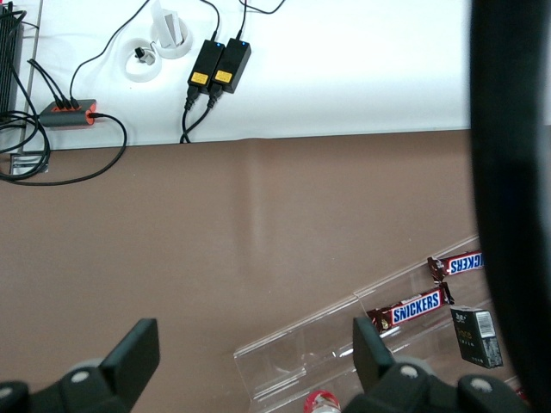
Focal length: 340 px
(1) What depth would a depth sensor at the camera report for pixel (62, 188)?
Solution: About 64.2 cm
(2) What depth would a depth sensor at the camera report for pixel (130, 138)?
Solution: About 67.4 cm
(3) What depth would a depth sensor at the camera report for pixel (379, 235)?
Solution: About 60.7 cm
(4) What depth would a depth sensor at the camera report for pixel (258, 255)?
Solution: About 59.7 cm
